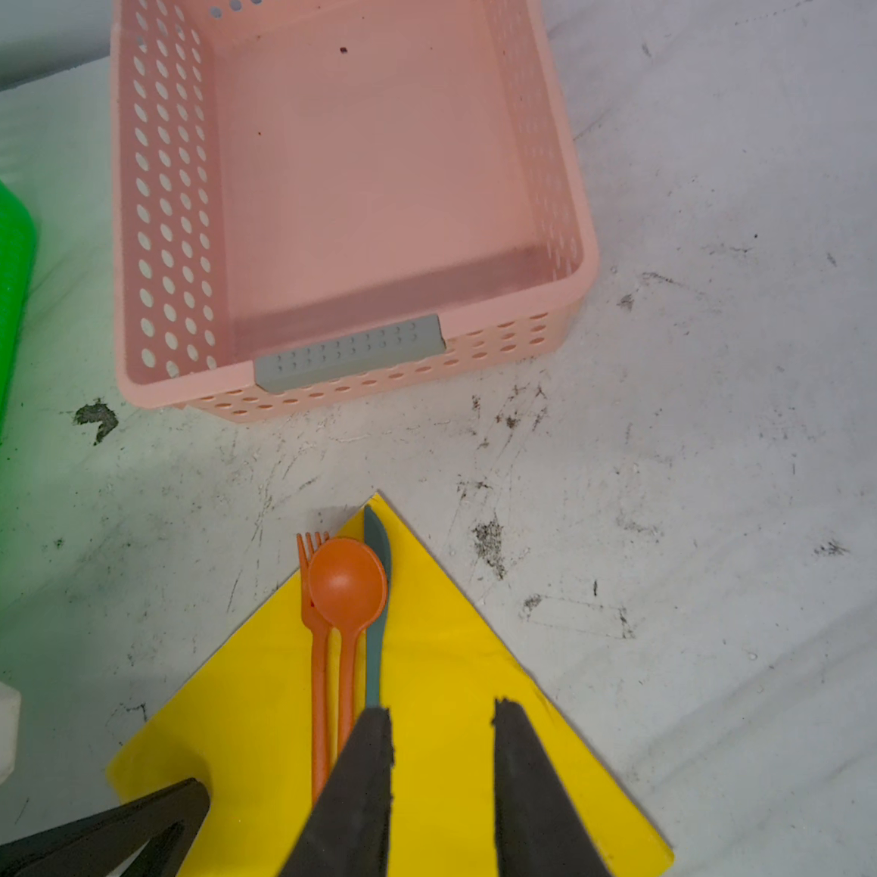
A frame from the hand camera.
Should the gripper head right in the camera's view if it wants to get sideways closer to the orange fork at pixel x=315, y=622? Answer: No.
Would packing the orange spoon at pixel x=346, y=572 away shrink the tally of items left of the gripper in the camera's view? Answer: Yes.
